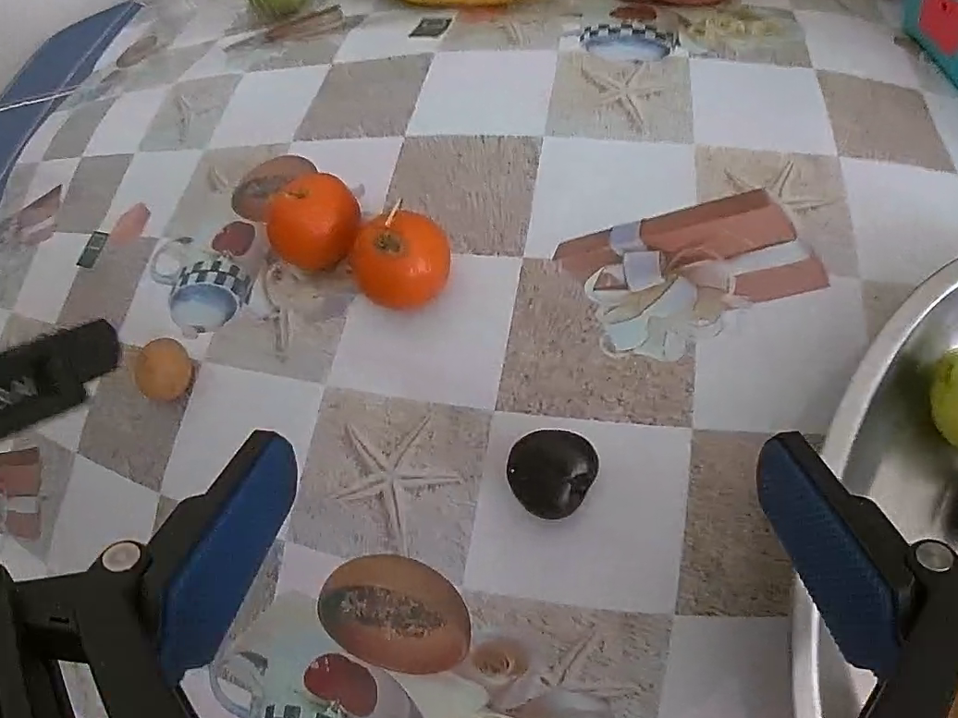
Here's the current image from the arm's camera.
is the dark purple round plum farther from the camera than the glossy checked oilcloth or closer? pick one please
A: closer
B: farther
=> A: closer
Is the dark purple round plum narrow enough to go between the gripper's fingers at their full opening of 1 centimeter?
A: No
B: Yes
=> A: No
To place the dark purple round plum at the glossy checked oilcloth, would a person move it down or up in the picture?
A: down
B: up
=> B: up
